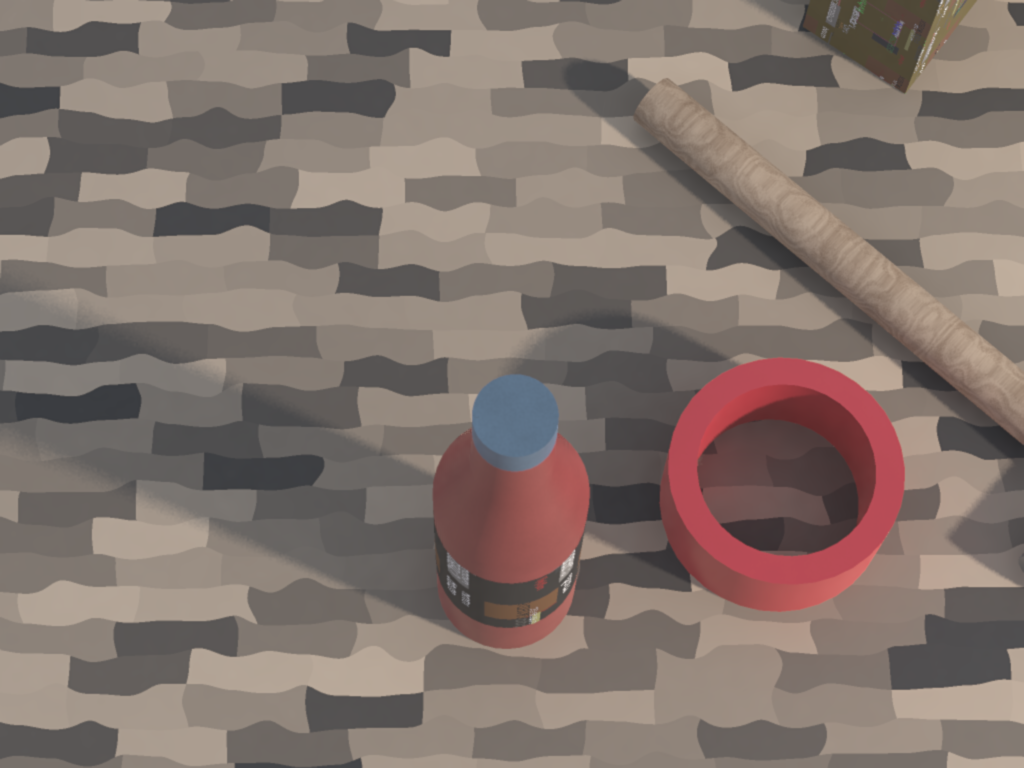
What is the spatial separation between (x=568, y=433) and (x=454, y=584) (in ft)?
0.416

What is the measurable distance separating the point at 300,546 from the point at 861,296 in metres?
0.273

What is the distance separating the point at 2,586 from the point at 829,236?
0.396m

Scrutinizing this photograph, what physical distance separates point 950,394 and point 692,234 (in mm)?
138

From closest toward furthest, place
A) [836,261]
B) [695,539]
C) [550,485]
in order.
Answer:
1. [550,485]
2. [695,539]
3. [836,261]

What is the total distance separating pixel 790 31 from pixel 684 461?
241 mm

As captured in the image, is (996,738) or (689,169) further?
(689,169)

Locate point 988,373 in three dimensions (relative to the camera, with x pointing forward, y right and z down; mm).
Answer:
(1043, 209, -5)

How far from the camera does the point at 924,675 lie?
1024mm

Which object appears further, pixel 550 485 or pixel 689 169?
pixel 689 169

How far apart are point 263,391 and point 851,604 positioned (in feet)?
0.907

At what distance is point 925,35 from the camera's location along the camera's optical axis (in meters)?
1.060

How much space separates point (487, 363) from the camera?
106.8 cm

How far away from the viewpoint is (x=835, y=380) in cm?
101.7

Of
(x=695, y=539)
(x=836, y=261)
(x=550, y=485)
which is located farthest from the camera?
(x=836, y=261)

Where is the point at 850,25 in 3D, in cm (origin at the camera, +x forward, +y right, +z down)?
(109.5, 15.6, -16.5)

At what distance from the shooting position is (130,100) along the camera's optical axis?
1107 millimetres

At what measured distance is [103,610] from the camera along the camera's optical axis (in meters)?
1.028

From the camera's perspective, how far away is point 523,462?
2.686 feet

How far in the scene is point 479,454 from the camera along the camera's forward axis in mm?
834

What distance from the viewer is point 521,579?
912 mm

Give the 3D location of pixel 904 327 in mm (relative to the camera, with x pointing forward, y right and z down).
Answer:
(1055, 174, -25)
